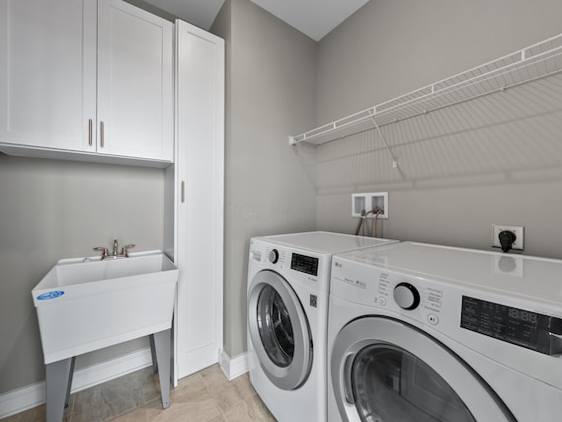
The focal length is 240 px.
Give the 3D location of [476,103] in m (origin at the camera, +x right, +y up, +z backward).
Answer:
(1.01, 0.55, -1.20)

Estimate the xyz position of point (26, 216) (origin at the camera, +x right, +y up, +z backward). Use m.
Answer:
(-1.51, -0.03, -1.41)

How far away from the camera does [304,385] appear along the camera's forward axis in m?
1.06

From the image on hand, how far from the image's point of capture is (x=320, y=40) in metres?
2.15

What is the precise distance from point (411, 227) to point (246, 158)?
4.00 feet

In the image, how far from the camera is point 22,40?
1.18m

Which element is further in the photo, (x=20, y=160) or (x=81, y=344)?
(x=20, y=160)

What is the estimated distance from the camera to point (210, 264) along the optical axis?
1.72m

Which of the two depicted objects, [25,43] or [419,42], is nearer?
[25,43]

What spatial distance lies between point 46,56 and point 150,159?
0.67 m

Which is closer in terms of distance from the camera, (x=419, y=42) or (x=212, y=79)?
(x=419, y=42)

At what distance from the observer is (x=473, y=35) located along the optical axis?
121 centimetres

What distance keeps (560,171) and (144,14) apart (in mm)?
2358

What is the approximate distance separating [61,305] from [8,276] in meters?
0.63

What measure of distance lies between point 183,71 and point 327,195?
1.42 metres

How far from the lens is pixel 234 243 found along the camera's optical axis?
1700mm

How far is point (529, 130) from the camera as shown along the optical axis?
1.04m

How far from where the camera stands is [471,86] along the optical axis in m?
1.16

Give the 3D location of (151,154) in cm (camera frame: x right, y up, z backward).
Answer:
(-83, 36, -151)

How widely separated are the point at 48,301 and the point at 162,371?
0.70 m

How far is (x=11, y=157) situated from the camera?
1.37m
